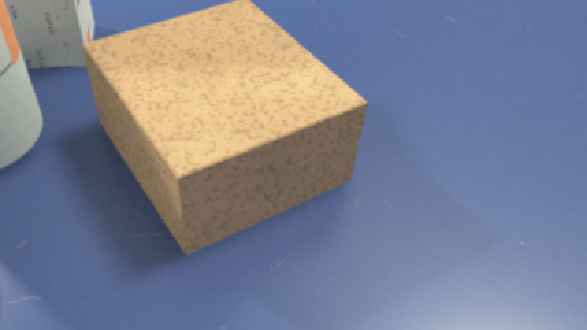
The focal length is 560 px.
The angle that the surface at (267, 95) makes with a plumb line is 90 deg.
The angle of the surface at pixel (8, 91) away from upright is 0 deg.
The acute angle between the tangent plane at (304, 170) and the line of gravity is 0 deg.
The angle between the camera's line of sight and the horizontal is 44 deg.
